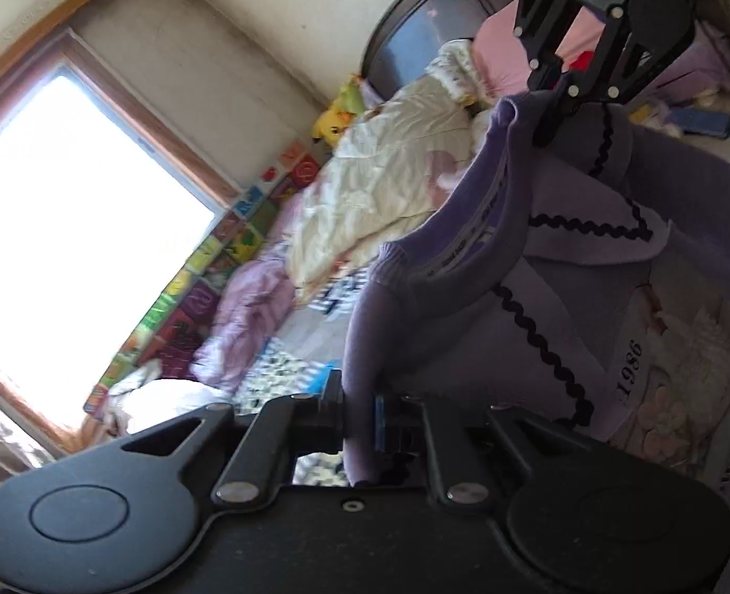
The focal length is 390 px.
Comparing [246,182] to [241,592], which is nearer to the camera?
[241,592]

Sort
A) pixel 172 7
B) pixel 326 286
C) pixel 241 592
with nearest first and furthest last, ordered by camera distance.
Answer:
pixel 241 592 < pixel 326 286 < pixel 172 7

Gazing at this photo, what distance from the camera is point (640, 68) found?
167 mm

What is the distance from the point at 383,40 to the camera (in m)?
1.398

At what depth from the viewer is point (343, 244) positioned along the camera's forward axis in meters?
1.329

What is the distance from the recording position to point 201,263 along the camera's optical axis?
68.81 inches

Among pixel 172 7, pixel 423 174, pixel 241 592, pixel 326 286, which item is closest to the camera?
pixel 241 592

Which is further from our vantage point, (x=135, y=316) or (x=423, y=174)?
(x=135, y=316)

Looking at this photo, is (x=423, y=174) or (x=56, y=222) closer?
(x=423, y=174)

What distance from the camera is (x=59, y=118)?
141.2 centimetres

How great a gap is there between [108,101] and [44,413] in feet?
5.233

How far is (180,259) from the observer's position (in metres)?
1.762

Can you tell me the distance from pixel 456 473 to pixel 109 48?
7.859 ft

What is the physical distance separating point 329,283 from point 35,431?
1572mm

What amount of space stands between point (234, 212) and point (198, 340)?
0.648 metres

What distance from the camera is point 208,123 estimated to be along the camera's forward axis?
5.719ft

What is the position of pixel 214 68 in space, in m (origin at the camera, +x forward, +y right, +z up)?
(1.750, -0.816, 1.249)

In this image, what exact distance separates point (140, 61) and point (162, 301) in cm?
131.7

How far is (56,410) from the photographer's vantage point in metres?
1.380

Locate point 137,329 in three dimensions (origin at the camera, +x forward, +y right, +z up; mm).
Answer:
(1601, -1065, -156)

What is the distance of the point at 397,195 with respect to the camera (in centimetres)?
119.9

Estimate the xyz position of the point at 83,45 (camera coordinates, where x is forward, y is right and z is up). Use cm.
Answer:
(132.6, -149.5, 133.6)

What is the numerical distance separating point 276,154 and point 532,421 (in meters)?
2.045
